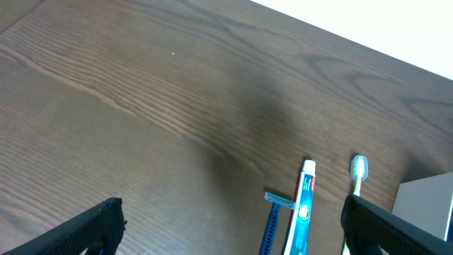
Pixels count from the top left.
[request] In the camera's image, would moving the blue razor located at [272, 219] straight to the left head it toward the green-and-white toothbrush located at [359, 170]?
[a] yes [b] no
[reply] [b] no
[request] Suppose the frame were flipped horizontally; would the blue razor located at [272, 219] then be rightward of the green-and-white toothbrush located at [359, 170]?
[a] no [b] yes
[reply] [b] yes
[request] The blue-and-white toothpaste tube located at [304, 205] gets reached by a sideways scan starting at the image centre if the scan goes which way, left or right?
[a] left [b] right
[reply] [b] right
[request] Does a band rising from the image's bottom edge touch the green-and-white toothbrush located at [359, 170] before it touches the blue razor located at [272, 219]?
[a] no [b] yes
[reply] [a] no
